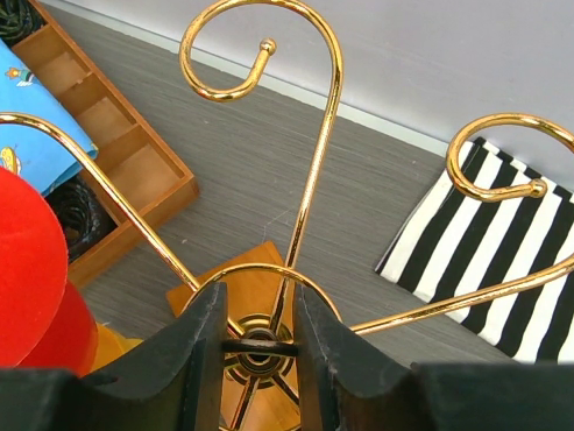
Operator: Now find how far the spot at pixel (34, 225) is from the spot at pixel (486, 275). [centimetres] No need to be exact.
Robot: 45cm or so.
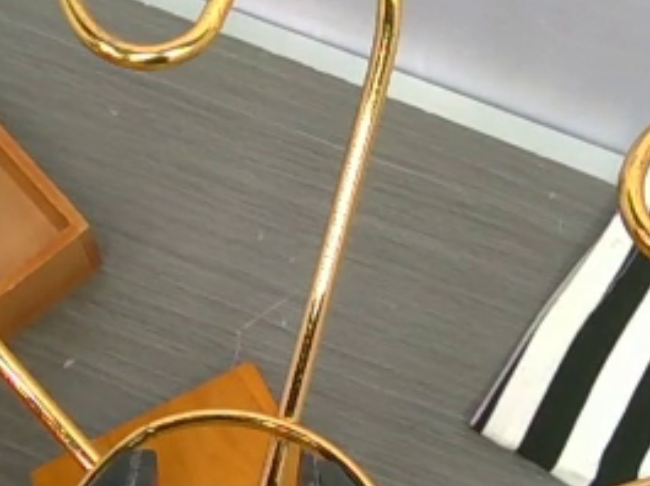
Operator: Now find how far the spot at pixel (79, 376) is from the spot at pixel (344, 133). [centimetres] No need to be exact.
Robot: 20cm or so.
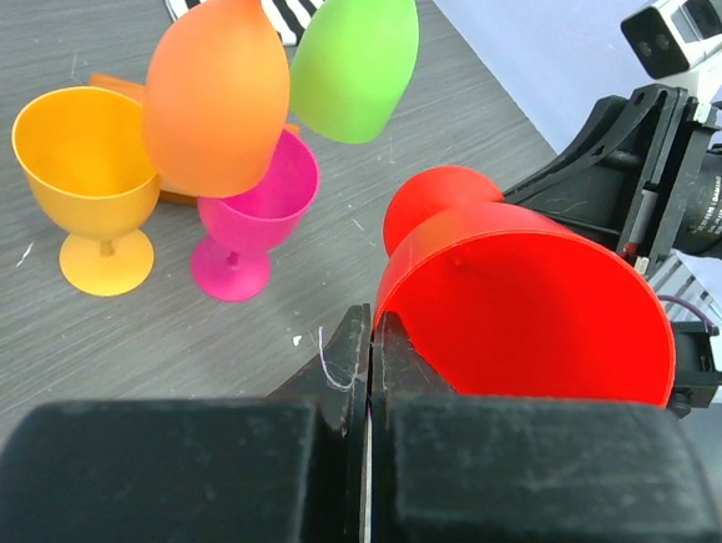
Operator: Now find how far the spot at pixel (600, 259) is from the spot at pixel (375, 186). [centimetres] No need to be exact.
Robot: 47cm or so.
